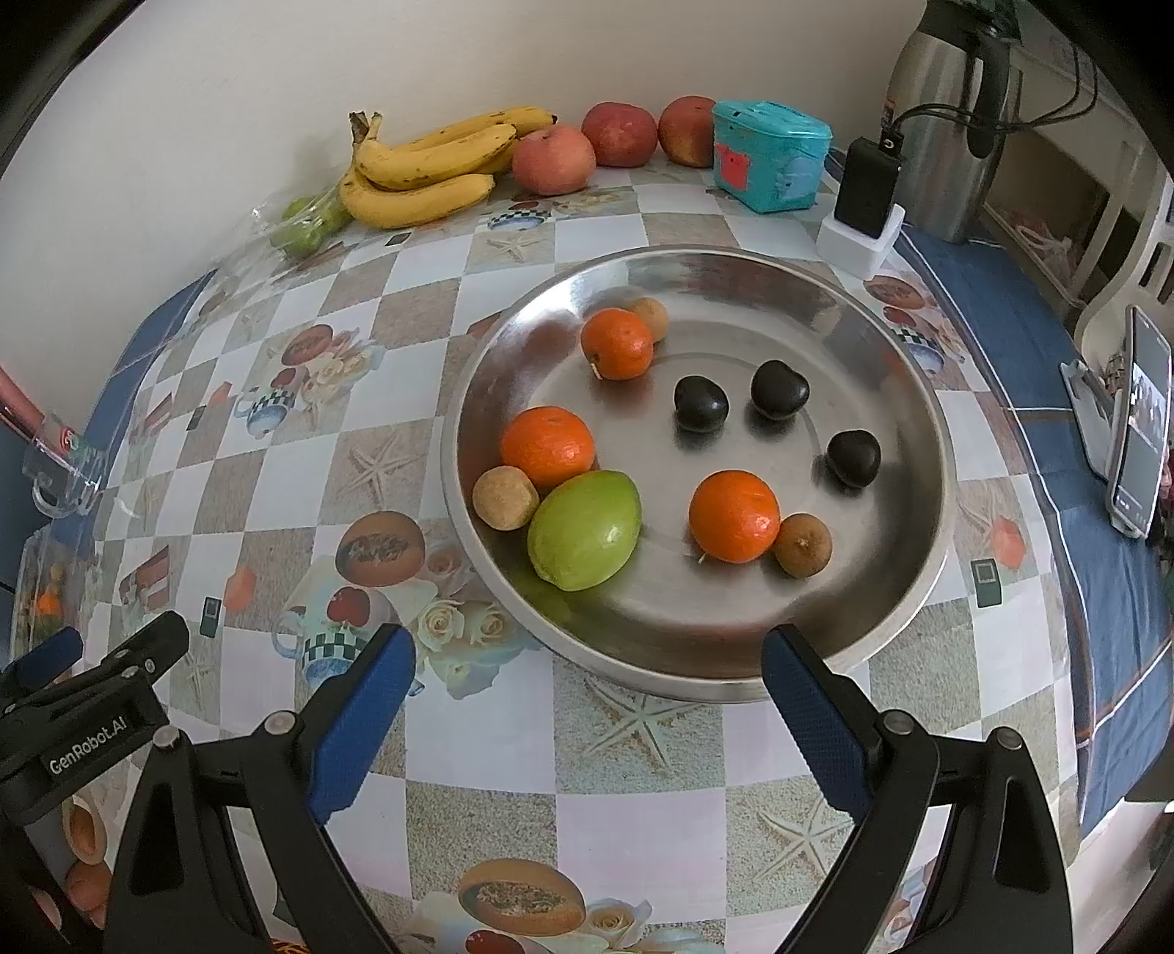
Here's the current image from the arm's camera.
which one closer to camera, the green mango seen at column 585, row 531 or the teal box seen at column 768, row 147? Use a full sentence. Answer: Of the two, the green mango seen at column 585, row 531 and the teal box seen at column 768, row 147, the one nearest the camera is the green mango.
How wide is the green mango seen at column 585, row 531, for grasping purposes? Use a full sentence. Answer: A grasp on the green mango seen at column 585, row 531 requires a jaw opening of about 44 millimetres.
Please give distance of the green mango seen at column 585, row 531 from the teal box seen at column 768, row 147. Use a full sentence. Answer: Going straight from the green mango seen at column 585, row 531 to the teal box seen at column 768, row 147 covers 307 millimetres.
